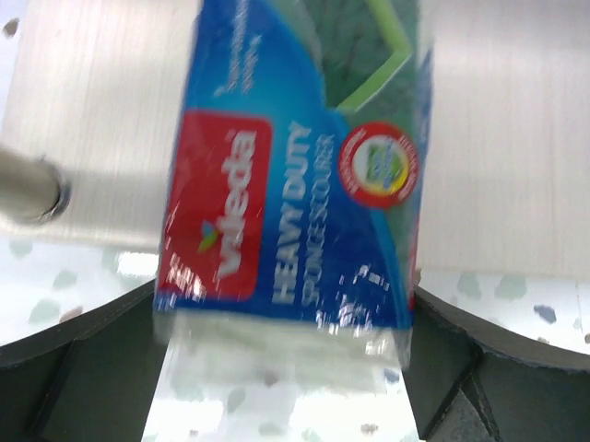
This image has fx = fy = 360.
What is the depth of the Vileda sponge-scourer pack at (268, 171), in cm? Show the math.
Physical size ≈ 7.1 cm
Endpoints: (172, 163), (421, 186)
Size in the image = √((421 - 172)² + (186 - 163)²) = 250 px
Depth = focal length · physical size / size in the image = 360 · 7.1 / 250 = 10.2 cm
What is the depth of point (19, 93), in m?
0.163
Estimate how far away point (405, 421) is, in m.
0.212
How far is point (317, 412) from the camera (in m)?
0.210
